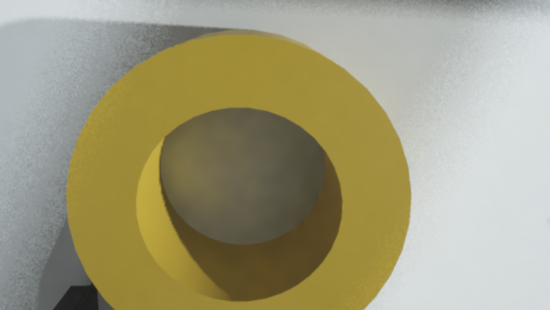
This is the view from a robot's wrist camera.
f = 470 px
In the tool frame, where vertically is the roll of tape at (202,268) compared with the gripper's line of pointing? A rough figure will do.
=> 14 mm up
